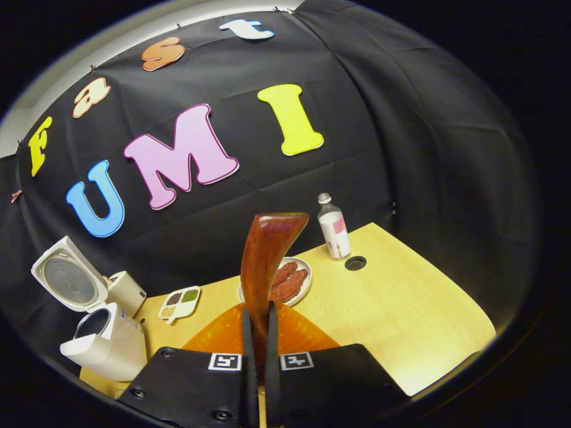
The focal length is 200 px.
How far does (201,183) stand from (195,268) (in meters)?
0.373

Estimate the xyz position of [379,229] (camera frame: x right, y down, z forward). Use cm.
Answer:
(27.4, 4.9, 50.2)

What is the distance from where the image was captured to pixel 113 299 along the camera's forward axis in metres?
0.383

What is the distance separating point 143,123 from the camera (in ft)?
1.512

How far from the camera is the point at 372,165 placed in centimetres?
67.4

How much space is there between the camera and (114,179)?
1.594ft

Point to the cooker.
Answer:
(106, 342)

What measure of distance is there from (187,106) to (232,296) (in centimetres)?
70.4

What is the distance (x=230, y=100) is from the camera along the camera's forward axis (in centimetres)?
51.4

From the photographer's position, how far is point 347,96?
58.6 cm

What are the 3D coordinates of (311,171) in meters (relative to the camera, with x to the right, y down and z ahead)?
(0.091, -0.163, 0.632)

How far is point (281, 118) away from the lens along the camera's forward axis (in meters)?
0.563

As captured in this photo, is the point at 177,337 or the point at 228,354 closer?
the point at 228,354

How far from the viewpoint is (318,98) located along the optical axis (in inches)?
22.37

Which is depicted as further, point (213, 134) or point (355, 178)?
point (355, 178)

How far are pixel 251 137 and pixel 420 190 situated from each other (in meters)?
0.647

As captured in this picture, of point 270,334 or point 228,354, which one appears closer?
point 228,354

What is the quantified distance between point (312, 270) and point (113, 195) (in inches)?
29.93
